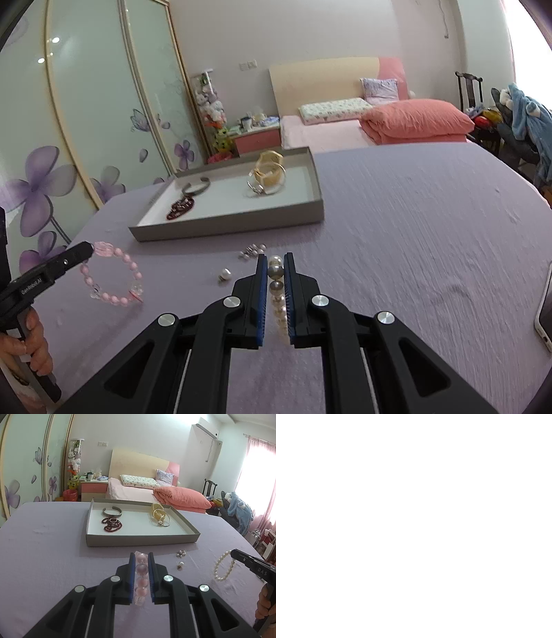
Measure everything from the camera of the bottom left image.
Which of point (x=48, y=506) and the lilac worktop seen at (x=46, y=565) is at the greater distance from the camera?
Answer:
Point (x=48, y=506)
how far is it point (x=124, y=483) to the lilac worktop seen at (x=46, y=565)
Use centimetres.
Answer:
~173.7 cm
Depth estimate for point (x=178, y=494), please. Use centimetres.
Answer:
~128.6 cm
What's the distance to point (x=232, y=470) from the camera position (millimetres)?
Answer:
~1925 mm
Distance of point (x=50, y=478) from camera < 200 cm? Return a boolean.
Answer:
True
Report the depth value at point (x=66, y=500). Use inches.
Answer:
~63.0 in
